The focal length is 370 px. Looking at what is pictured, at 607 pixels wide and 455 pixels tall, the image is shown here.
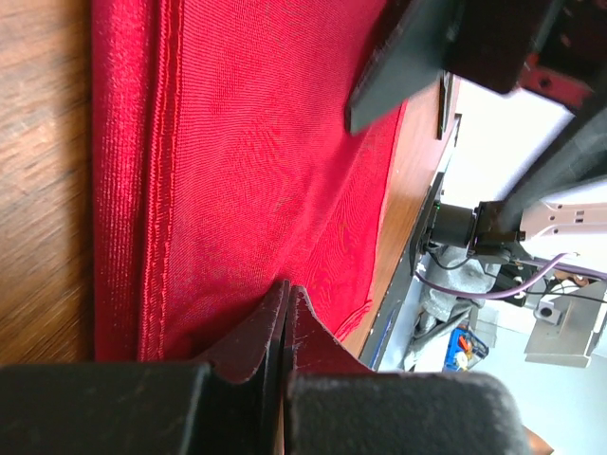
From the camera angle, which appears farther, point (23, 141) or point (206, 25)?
point (206, 25)

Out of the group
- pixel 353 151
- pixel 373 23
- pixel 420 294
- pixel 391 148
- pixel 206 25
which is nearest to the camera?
pixel 206 25

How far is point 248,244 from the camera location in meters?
0.121

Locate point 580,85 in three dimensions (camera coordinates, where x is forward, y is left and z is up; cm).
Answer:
(16.5, -12.2, 6.5)

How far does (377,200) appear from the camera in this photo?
0.258m

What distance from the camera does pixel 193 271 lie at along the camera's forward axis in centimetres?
9.8

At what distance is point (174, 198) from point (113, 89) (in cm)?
2.7

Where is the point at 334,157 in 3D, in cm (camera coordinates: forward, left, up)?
(16.9, -1.1, 3.3)

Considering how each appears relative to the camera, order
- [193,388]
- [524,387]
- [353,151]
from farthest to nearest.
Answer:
[524,387] → [353,151] → [193,388]

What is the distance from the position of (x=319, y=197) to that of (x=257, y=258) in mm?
49

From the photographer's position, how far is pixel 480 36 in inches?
7.02

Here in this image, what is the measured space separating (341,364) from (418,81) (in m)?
0.160

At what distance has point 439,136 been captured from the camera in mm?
527

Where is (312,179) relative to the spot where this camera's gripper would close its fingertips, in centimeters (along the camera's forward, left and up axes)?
(0.6, -0.9, 4.6)

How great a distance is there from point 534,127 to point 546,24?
64.9 centimetres

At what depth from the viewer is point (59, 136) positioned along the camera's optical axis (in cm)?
6.1

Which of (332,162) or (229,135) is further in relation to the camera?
(332,162)

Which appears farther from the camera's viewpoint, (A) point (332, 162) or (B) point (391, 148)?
(B) point (391, 148)

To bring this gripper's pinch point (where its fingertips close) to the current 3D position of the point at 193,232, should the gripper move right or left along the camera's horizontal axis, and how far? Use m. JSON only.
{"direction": "left", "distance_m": 0.021}

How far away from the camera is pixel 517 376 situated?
9.634 feet

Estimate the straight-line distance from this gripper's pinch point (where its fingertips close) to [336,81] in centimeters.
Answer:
8.7

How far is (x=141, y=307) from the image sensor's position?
81 millimetres

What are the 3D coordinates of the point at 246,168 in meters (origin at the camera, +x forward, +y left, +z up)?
(0.111, 0.019, 0.019)

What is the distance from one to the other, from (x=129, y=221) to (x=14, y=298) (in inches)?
0.88

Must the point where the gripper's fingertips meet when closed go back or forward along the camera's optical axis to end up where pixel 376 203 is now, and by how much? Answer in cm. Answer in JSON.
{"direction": "forward", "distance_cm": 10.9}

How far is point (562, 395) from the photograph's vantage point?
2844 mm

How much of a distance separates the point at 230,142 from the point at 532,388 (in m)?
3.556
